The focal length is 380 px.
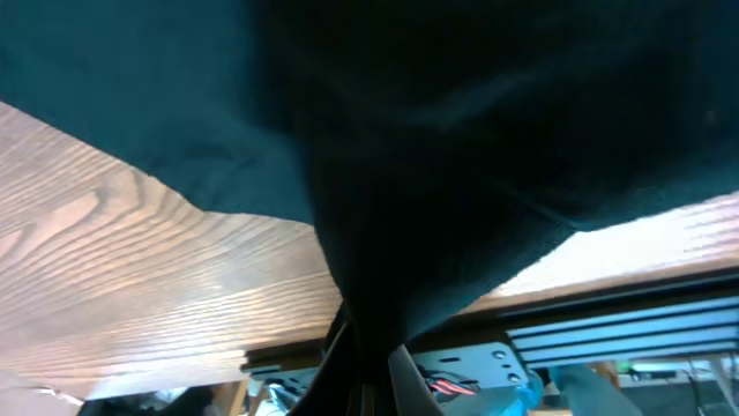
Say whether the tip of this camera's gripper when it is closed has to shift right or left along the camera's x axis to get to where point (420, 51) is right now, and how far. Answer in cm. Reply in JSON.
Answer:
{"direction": "right", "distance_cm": 2.1}

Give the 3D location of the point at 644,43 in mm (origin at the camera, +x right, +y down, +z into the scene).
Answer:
(102, -62, 139)

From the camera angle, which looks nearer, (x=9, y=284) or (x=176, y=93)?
(x=176, y=93)

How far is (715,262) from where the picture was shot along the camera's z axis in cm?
21.2

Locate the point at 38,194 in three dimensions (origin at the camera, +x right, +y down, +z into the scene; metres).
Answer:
(-0.214, -0.009, 0.239)

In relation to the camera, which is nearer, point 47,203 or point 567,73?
point 567,73

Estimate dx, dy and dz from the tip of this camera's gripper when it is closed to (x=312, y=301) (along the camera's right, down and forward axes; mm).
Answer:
(-45, 37, 195)

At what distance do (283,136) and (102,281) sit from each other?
23.3cm

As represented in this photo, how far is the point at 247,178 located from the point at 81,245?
16.3 cm

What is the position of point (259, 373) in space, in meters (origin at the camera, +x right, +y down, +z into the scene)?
(-0.108, 0.158, 0.359)

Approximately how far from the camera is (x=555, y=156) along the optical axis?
0.562 feet

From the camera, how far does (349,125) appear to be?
0.181m

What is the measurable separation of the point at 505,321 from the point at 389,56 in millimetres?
198

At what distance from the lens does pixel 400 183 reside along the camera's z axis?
0.628ft

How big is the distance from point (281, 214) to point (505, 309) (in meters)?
0.167

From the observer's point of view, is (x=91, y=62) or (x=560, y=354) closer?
(x=91, y=62)

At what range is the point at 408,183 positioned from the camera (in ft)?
0.625

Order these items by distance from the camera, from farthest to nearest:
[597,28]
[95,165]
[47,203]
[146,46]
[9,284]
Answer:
[9,284] > [47,203] > [95,165] > [146,46] > [597,28]

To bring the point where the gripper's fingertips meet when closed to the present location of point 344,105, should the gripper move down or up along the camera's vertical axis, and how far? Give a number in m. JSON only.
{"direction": "up", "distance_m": 0.082}

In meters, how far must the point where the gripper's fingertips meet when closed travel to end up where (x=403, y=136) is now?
0.112

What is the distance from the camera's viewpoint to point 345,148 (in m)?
0.190

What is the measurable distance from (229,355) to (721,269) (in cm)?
40.1

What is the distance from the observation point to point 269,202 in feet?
0.725

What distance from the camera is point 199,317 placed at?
331 mm

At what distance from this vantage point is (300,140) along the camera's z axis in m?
0.190

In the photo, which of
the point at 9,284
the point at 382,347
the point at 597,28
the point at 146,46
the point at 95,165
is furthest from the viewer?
the point at 9,284

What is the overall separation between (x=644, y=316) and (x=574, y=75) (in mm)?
163
